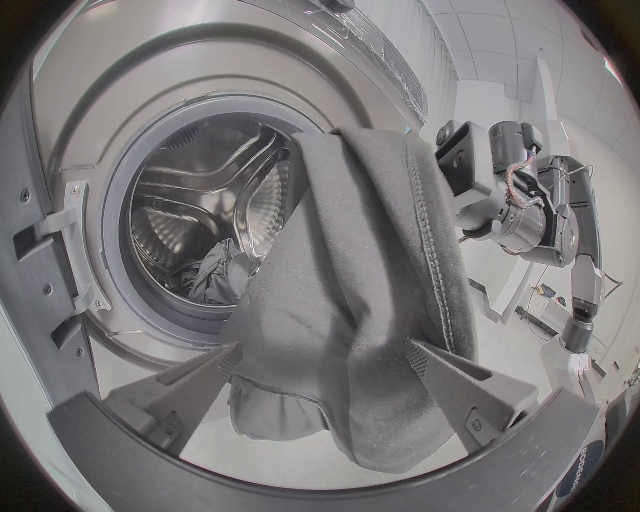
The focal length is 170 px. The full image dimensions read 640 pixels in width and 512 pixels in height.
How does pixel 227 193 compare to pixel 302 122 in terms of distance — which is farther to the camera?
pixel 227 193

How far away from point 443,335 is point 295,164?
0.149 meters

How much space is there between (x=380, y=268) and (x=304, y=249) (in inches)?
2.07

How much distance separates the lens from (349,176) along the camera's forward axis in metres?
0.106

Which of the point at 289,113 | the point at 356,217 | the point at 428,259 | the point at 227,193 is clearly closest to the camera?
the point at 428,259

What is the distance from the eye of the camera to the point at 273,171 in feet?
1.525

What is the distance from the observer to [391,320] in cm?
9.2

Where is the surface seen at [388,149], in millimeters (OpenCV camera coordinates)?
(40, -61, 87)

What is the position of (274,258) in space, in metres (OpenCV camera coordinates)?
(-0.032, 0.002, 0.124)

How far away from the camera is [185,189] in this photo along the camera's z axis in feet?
1.062

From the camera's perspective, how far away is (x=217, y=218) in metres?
0.394

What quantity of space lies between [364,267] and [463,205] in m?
0.082

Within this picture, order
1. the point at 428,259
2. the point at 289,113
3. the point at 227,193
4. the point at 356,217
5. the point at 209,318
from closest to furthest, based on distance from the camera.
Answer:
the point at 428,259, the point at 356,217, the point at 289,113, the point at 209,318, the point at 227,193

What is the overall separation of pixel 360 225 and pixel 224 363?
11.0cm

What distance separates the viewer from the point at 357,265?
9.5cm

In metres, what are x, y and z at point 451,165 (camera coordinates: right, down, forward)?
(0.093, -0.063, 0.094)

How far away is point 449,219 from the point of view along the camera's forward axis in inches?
2.78

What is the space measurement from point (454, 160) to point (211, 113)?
0.633 feet

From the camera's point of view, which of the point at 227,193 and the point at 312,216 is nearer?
the point at 312,216

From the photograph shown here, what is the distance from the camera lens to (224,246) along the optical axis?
12.67 inches

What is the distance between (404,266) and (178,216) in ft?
1.562

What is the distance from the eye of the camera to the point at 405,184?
0.272ft

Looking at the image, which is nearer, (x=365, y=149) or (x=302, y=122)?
(x=365, y=149)
